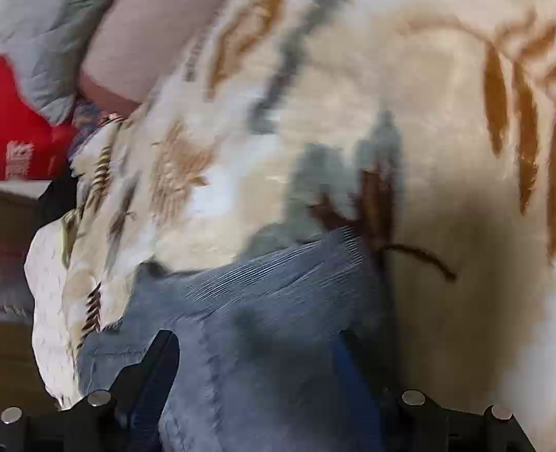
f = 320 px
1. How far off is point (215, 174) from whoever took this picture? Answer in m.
Roughly 0.260 meters.
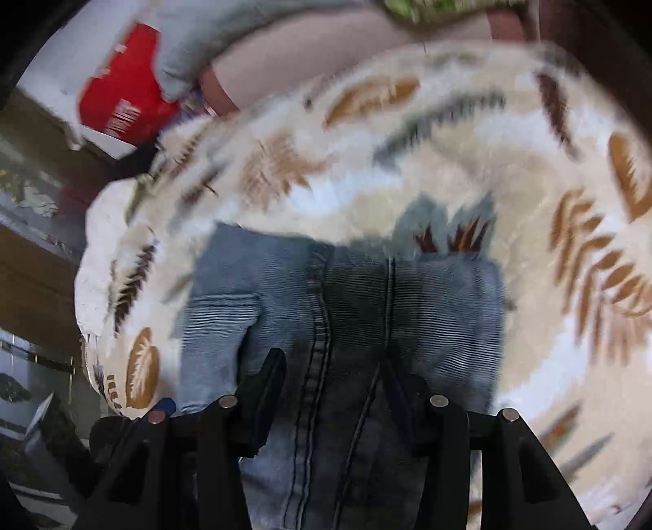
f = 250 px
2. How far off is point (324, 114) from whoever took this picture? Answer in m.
Roughly 0.295 meters.
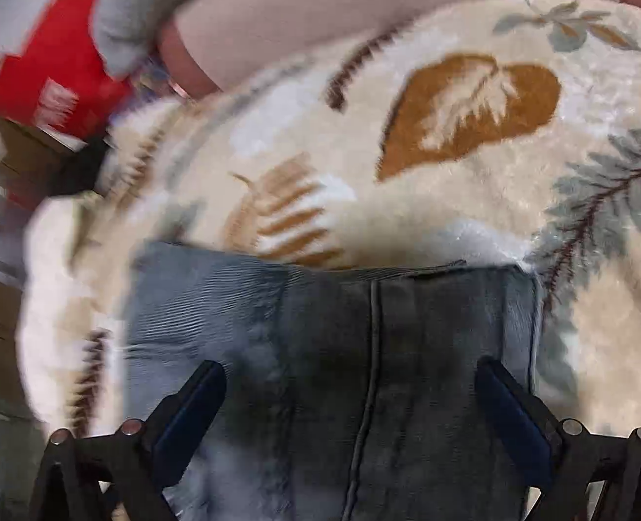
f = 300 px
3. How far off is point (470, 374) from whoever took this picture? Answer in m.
Roughly 0.099 meters.
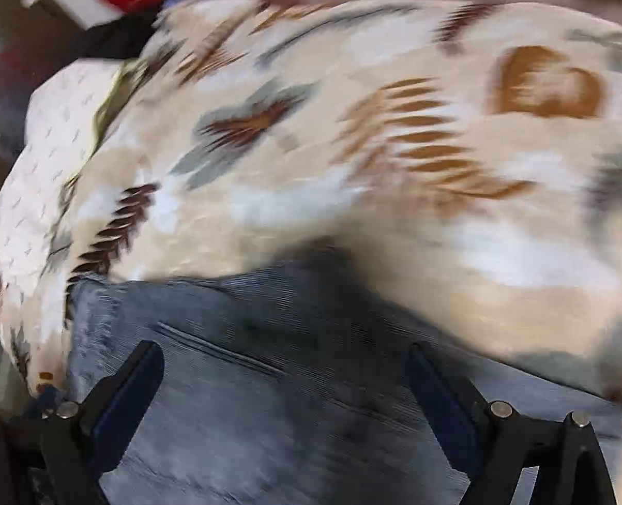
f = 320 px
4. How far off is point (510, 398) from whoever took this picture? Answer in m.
Roughly 0.142 meters.
